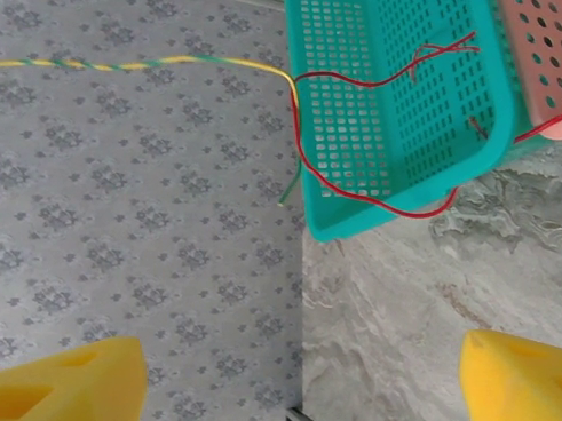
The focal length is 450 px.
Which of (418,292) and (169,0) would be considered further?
(169,0)

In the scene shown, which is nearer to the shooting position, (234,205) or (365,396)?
(365,396)

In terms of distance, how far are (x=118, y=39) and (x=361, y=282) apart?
52.0cm

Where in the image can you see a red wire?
(373, 84)

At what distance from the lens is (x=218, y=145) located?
0.744 meters

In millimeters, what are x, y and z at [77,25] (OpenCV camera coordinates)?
(-309, -280, 669)

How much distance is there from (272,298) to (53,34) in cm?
53.1

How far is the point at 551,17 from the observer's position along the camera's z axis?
27.5 centimetres

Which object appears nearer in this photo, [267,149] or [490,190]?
[490,190]

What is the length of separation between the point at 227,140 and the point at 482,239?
1.561 feet

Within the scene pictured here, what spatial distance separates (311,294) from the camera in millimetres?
681

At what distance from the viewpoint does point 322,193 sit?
459 millimetres

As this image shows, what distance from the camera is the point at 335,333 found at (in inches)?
24.13

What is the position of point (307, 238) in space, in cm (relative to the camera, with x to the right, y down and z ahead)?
(4.2, 4.3, 70.1)

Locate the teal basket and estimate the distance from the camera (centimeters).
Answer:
[387,25], 51.2 centimeters

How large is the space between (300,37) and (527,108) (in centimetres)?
32.7

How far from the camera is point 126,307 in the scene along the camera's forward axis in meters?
0.669

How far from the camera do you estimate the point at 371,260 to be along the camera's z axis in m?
0.538

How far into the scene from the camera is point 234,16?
77.2cm
